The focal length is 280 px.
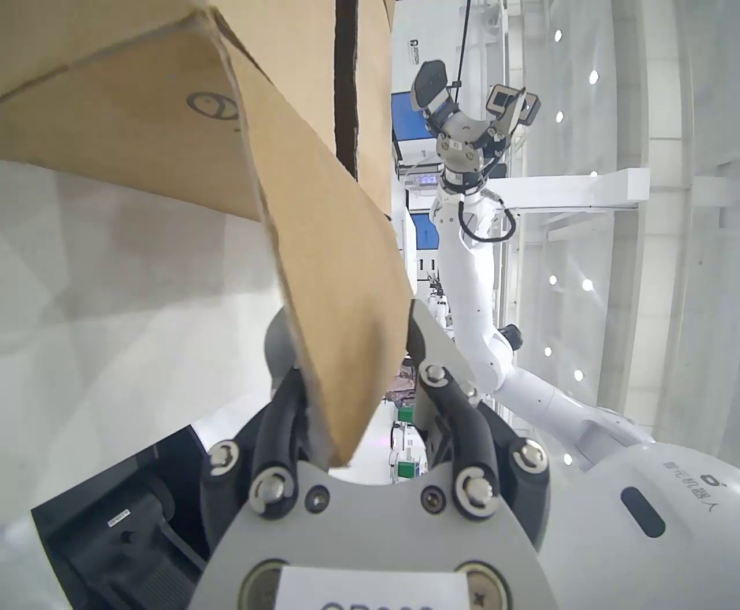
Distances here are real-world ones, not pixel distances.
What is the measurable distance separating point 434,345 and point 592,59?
709.8 cm

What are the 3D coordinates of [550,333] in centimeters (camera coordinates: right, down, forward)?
(401.1, 64.7, 632.3)

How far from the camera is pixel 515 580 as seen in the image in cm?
4.6

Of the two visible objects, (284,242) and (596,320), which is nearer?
(284,242)

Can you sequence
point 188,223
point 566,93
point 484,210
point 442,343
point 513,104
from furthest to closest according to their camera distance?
point 566,93
point 484,210
point 513,104
point 188,223
point 442,343

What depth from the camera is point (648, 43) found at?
11.083 feet

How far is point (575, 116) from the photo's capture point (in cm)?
492.5

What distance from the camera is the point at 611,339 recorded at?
4989mm

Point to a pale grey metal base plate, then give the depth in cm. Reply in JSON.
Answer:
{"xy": [370, 538], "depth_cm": 5.2}

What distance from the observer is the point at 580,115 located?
4.82 metres

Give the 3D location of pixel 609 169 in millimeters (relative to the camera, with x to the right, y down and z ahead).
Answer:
(3969, -2323, 4463)

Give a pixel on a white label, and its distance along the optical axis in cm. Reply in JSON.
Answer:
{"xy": [370, 588], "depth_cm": 4.4}

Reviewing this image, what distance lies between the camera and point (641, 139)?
3.87 metres

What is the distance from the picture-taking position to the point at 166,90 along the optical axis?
92 millimetres

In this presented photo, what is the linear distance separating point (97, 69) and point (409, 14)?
347.7cm

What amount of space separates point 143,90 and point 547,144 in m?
7.16

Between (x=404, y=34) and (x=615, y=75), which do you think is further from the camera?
(x=615, y=75)

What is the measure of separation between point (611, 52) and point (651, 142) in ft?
5.96

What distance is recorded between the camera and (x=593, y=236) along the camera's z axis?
5164 millimetres
